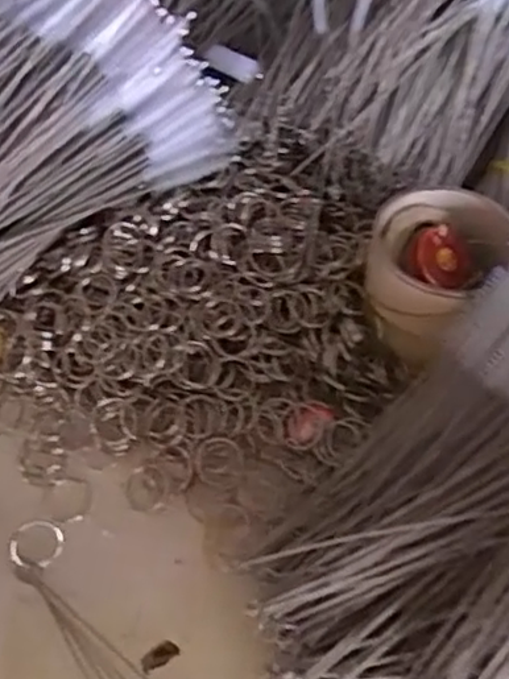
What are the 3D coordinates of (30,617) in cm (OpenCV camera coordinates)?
(-10.7, 13.3, 40.2)

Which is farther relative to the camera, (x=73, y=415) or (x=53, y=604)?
(x=73, y=415)

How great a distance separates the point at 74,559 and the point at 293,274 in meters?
0.196

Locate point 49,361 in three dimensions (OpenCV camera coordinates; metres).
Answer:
(-0.117, 0.012, 0.465)

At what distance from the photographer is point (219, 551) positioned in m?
0.422

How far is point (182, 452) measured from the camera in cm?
44.2

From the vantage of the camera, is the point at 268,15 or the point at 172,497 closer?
the point at 172,497

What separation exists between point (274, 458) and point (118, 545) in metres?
0.092

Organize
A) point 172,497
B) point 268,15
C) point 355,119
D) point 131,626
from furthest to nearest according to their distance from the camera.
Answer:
point 268,15 > point 355,119 > point 172,497 > point 131,626

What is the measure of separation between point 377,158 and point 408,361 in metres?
0.124

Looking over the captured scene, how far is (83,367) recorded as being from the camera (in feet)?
1.521

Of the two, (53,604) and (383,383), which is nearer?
(53,604)

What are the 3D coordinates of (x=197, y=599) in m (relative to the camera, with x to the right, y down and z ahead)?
(-0.028, 0.126, 0.408)

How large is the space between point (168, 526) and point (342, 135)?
0.252 metres

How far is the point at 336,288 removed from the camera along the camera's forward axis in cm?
47.3

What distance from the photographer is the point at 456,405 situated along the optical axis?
1.315ft

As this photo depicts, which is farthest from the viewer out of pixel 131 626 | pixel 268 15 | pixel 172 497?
pixel 268 15

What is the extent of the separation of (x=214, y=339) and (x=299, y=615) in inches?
6.14

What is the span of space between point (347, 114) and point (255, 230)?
97 millimetres

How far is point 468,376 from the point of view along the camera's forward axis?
0.401m

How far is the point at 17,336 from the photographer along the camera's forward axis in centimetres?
47.6

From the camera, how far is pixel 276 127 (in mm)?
516

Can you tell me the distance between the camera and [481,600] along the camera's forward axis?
35.8 cm
